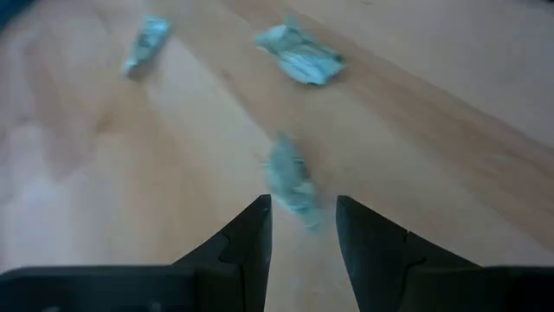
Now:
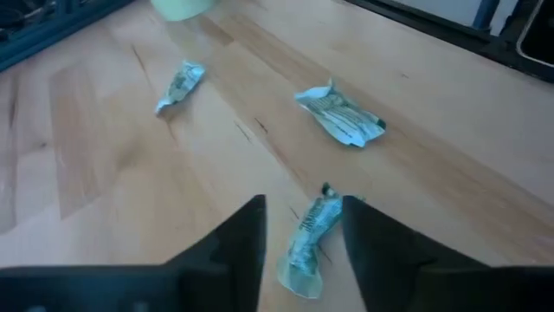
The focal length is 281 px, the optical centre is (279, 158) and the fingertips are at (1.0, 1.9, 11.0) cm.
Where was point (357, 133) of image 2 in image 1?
[314, 71]
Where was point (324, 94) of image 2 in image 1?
[281, 34]
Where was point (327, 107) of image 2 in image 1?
[285, 47]
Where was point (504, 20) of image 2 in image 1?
out of view
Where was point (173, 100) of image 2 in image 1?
[138, 59]
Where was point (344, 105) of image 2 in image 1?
[302, 43]
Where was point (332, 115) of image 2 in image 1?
[290, 55]
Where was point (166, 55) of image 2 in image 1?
[128, 11]
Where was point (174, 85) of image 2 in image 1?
[137, 43]
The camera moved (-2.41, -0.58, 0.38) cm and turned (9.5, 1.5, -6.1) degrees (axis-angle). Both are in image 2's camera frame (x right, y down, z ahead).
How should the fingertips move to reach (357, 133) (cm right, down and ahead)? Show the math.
In image 1: (314, 71)
Lens distortion: small
With the camera's turn undone = (314, 71) rotated by (-9.5, -1.5, 6.1) degrees = (312, 124)
Disparity in x = 312 − 357 = -45 px
Pixels from centre = 312 − 279 = 33 px
Depth = (focal length × move right − pixels from centre × move ahead) / disparity = (281 × (-2.41) − 33 × 0.38) / (-45) = (-677.21 − 12.54) / (-45) = -689.75 / (-45) = 15.3 cm
Right of the camera = (x − centre x) × depth / focal length = (357 − 279) × 15.3 / 281 = 4.2 cm
Down from the camera = (y − centre y) × depth / focal length = (133 − 158) × 15.3 / 281 = -1.4 cm
From the fingertips = (right, down, depth) − fingertips = (4.2, -1.4, 15.3) − (1.0, 1.9, 11.0) = (3.2, -3.3, 4.3) cm
If I closed now, would that point be between the fingertips? no
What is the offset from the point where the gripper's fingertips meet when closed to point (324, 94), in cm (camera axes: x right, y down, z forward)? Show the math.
In image 1: (281, 34)
Lens distortion: small
With the camera's turn undone = (281, 34) rotated by (-9.5, -1.5, 6.1) degrees = (284, 87)
Disparity in x = 284 − 324 = -40 px
Pixels from centre = 284 − 279 = 5 px
Depth = (focal length × move right − pixels from centre × move ahead) / disparity = (281 × (-2.41) − 5 × 0.38) / (-40) = (-677.21 − 1.9) / (-40) = -679.11 / (-40) = 17.0 cm
Right of the camera = (x − centre x) × depth / focal length = (324 − 279) × 17.0 / 281 = 2.7 cm
Down from the camera = (y − centre y) × depth / focal length = (94 − 158) × 17.0 / 281 = -3.9 cm
From the fingertips = (right, down, depth) − fingertips = (2.7, -3.9, 17.0) − (1.0, 1.9, 11.0) = (1.7, -5.8, 6.0) cm
If I closed now, would that point be between the fingertips? no
